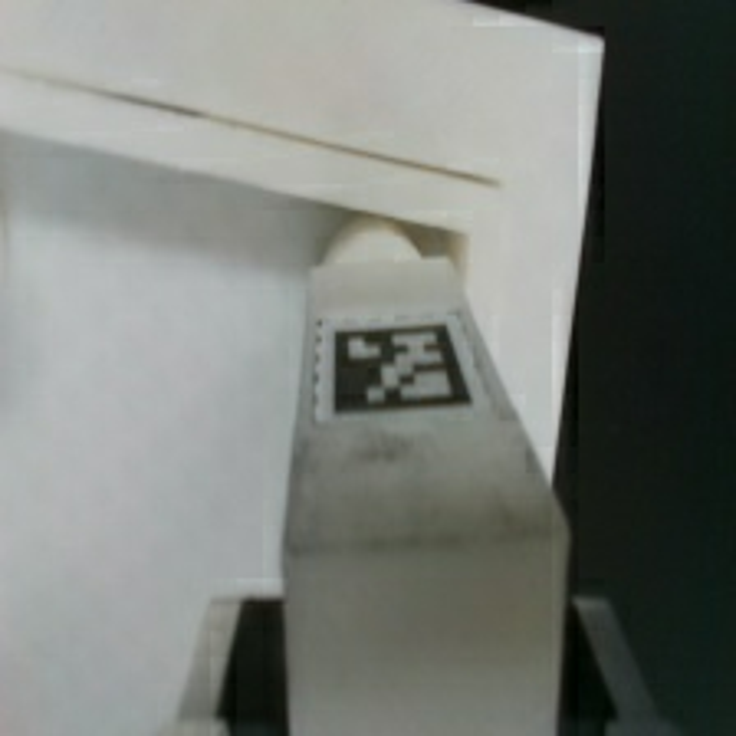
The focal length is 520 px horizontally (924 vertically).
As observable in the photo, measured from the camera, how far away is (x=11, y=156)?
13.8 centimetres

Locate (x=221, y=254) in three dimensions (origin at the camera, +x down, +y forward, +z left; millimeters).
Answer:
(-17, 145, 42)

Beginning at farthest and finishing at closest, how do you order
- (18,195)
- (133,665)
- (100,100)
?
(133,665) > (18,195) > (100,100)

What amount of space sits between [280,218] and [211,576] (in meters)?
0.066

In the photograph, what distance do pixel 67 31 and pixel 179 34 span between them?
0.076 ft

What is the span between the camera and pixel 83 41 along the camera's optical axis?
111 millimetres

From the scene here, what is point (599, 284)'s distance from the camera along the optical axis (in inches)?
6.07

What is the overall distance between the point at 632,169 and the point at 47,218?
0.163 m

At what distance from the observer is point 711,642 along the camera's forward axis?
175 millimetres

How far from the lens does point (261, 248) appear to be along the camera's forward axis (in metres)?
0.145

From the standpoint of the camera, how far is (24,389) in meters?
0.148

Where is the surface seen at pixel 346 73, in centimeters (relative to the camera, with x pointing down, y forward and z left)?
(-3.6, 11.4, 0.6)

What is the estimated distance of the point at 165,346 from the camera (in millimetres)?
148

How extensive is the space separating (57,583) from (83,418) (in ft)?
0.104

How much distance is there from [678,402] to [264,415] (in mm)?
127

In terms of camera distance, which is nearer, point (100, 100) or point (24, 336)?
point (100, 100)

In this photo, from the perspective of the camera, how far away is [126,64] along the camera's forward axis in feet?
0.367

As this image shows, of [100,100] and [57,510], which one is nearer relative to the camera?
[100,100]

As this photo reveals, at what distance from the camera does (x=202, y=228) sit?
0.144 m

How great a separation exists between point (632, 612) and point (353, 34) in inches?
5.39

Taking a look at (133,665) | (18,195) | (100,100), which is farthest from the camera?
(133,665)

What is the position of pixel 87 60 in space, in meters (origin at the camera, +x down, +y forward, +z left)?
(-0.036, 0.111, 0.061)

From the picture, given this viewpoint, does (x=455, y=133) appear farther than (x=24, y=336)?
No
